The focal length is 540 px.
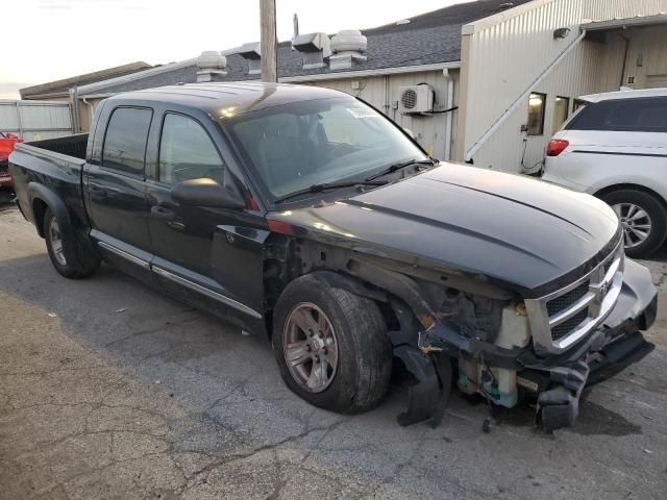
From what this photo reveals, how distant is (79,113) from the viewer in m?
19.1

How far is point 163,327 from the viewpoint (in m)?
4.41

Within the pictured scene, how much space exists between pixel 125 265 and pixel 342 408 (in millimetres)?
2527

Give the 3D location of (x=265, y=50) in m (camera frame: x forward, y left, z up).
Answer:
(8.77, 1.10, 3.23)

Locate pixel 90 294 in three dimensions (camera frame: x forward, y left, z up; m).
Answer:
(5.23, 2.35, -0.43)

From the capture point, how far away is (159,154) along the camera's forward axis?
402 cm

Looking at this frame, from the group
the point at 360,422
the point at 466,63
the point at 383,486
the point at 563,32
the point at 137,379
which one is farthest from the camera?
the point at 563,32

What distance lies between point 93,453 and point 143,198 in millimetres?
1943

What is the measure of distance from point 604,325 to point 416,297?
104 centimetres

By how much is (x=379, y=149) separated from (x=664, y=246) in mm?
4682

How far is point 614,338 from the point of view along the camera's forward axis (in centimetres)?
296

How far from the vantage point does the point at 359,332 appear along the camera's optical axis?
9.24 ft

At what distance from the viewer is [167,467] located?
2.68m

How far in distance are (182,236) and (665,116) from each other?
5242 mm

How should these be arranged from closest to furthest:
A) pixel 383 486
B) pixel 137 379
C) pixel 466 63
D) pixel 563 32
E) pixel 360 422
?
pixel 383 486, pixel 360 422, pixel 137 379, pixel 466 63, pixel 563 32

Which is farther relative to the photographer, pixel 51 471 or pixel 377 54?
pixel 377 54

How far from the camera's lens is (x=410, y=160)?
3.98 m

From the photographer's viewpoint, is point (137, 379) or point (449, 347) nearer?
point (449, 347)

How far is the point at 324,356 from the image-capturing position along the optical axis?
3.07 m

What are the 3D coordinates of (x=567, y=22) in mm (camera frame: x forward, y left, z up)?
(11812, -5097, 4961)

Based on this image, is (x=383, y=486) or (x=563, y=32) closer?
(x=383, y=486)

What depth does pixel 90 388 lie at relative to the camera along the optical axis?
11.4ft

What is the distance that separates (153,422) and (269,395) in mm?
686
